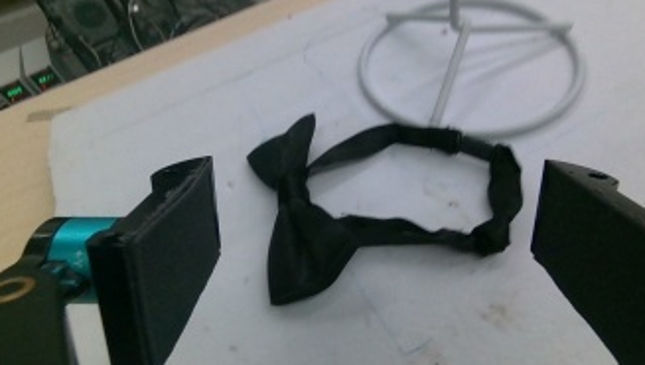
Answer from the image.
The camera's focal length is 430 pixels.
Need the closer of pixel (519, 152) and pixel (107, 83) to the camera.
pixel (519, 152)
Compare the depth of pixel (14, 64) and pixel (265, 324); which is closer to the camera?
pixel (265, 324)
For this photo, is pixel (208, 66) or pixel (553, 322) closer to the camera?
pixel (553, 322)
How far from the camera would you say pixel (115, 48) is?
around 130.0 cm
